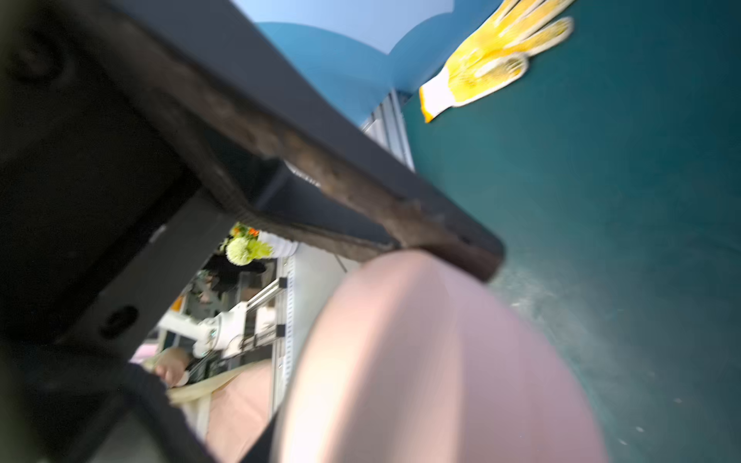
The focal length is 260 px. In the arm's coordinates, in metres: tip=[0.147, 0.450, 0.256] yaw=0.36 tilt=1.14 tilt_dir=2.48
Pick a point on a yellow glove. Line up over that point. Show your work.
Yellow glove: at (487, 63)
Where the gripper would land: (573, 353)
Gap right in the picture: about -0.009 m
Gap up in the picture: about 0.352 m
Picture right, in the arm's axes = (cos(yaw), sin(yaw)) = (cos(0.36), sin(0.36)) = (0.936, 0.352)
Picture up, in the arm's axes = (-sin(yaw), cos(yaw)) = (-0.352, 0.936)
Move = gap right * picture right + gap up * picture up = -0.009 * (0.936, 0.352) + 0.352 * (-0.352, 0.936) = (-0.132, 0.326) m
Target = tip + move = (0.147, 0.450) + (-0.132, 0.326) = (0.015, 0.776) m
Length of the move = sqrt((-0.132)^2 + 0.326^2) = 0.352 m
Lined up before moving (within 0.02 m)? 0.352 >= 0.02, so no
